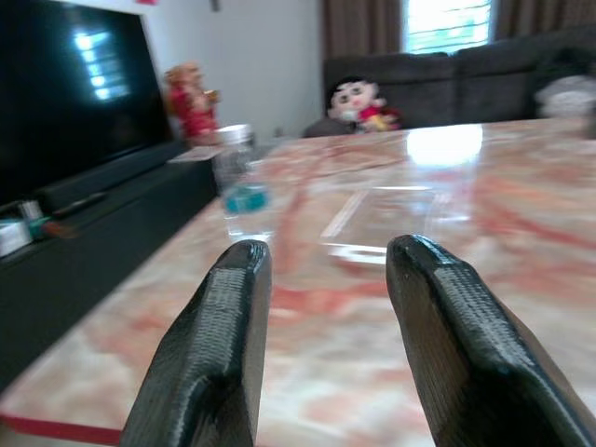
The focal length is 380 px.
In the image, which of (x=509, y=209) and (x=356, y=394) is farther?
(x=509, y=209)

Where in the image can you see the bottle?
(241, 182)

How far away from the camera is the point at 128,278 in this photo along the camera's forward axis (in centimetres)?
41.2

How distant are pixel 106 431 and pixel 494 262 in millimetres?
337

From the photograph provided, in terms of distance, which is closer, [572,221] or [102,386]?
[102,386]

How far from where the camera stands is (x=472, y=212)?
18.02 inches

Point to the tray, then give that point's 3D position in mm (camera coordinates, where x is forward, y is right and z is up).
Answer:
(386, 213), at (476, 104, 13)

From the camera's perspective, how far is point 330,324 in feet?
0.984

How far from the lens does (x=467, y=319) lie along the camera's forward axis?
2.40 inches

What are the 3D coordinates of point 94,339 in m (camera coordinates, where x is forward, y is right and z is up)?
(0.324, -0.176, -0.098)

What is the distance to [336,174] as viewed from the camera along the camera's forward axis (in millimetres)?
692

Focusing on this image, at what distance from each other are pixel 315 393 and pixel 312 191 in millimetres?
400

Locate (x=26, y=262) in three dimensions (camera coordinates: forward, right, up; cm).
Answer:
(98.3, -71.0, -9.7)

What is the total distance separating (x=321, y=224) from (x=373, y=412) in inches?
10.57

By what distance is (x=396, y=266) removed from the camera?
3.74 inches

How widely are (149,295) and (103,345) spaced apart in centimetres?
7.0

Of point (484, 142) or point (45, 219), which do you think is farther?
point (45, 219)

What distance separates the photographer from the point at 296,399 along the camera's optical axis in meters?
0.237

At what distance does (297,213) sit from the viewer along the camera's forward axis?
20.09 inches
